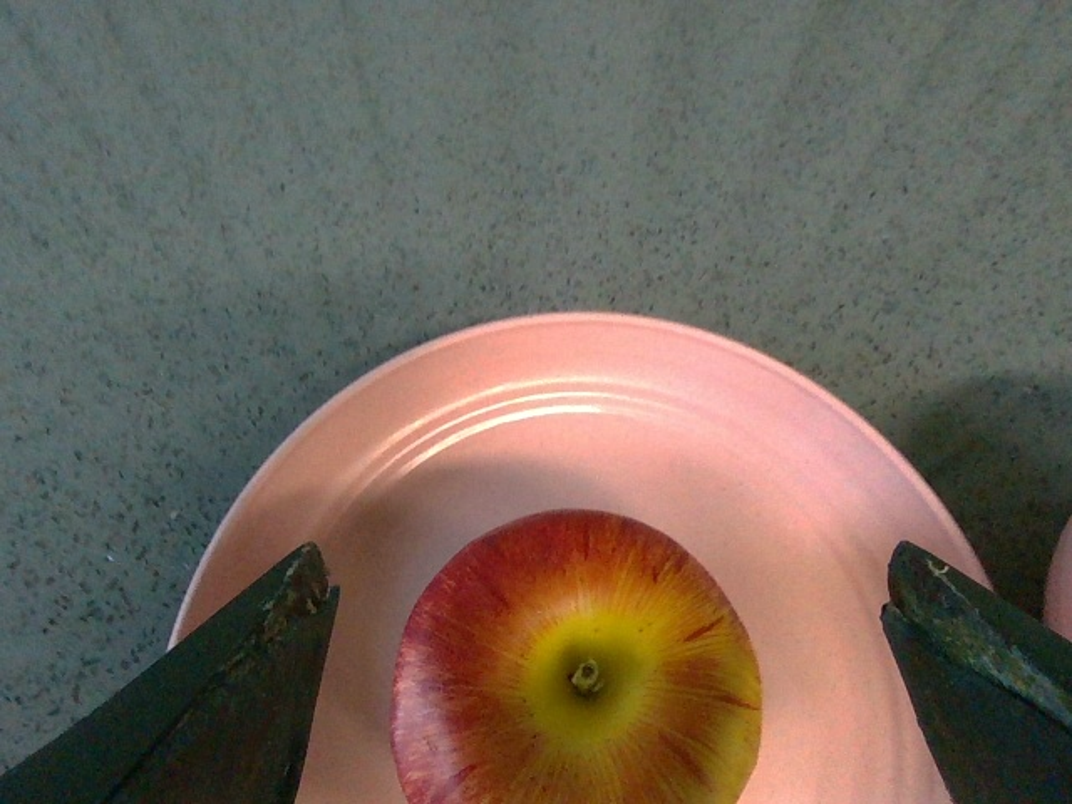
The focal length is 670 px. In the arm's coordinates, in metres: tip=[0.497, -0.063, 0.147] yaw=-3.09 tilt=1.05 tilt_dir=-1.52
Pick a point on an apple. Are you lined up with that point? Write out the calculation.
Apple: pixel (578, 669)
Where the gripper would land if lowered vertically: (578, 596)
Error right in the picture ≈ 0.000 m
Error up in the picture ≈ -0.013 m
Picture right, in the arm's axes = (cos(yaw), sin(yaw)) = (cos(-3.09), sin(-3.09)) = (-0.999, -0.052)
Picture up, in the arm's axes = (-sin(yaw), cos(yaw)) = (0.052, -0.999)
Move = error right × picture right + error up × picture up = 0.000 × (-0.999, -0.052) + (-0.013) × (0.052, -0.999) = (-0.001, 0.013) m
Target = tip + move = (0.497, -0.063) + (-0.001, 0.013) = (0.496, -0.050) m
Distance to move = √((-0.001)² + 0.013²) = 0.013 m
Lined up (within 0.02 m)? 0.013 < 0.02, so yes
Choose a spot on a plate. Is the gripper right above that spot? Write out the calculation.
Plate: pixel (572, 419)
Where the gripper would land if lowered vertically: (578, 596)
Error right in the picture ≈ 0.005 m
Error up in the picture ≈ 0.069 m
Picture right, in the arm's axes = (cos(yaw), sin(yaw)) = (cos(-3.09), sin(-3.09)) = (-0.999, -0.052)
Picture up, in the arm's axes = (-sin(yaw), cos(yaw)) = (0.052, -0.999)
Move = error right × picture right + error up × picture up = 0.005 × (-0.999, -0.052) + 0.069 × (0.052, -0.999) = (-0.001, -0.069) m
Target = tip + move = (0.497, -0.063) + (-0.001, -0.069) = (0.496, -0.132) m
Distance to move = √((-0.001)² + (-0.069)²) = 0.069 m
Lined up (within 0.02 m)? 0.069 ≥ 0.02, so no
